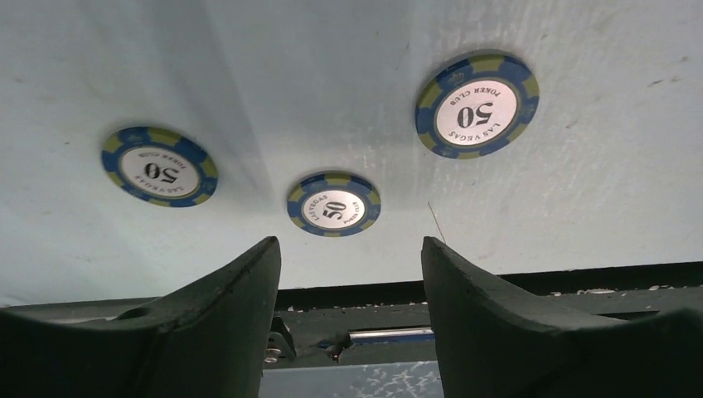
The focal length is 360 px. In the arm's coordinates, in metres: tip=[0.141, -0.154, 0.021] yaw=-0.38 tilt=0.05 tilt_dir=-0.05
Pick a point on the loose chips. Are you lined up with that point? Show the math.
Loose chips: pixel (334, 203)
Where the gripper would land: (348, 216)
Gap right in the picture ≈ -0.006 m
Gap up in the picture ≈ 0.009 m
Picture right, in the arm's axes = (cos(yaw), sin(yaw)) = (cos(-0.38), sin(-0.38)) = (0.929, -0.371)
Picture up, in the arm's axes = (-sin(yaw), cos(yaw)) = (0.371, 0.929)
Move = gap right × picture right + gap up × picture up = -0.006 × (0.929, -0.371) + 0.009 × (0.371, 0.929) = (-0.002, 0.011) m
Target = tip + move = (0.141, -0.154) + (-0.002, 0.011) = (0.139, -0.143) m
Length of the move = √((-0.002)² + 0.011²) = 0.011 m
Lined up (within 0.02 m)? 0.011 < 0.02, so yes
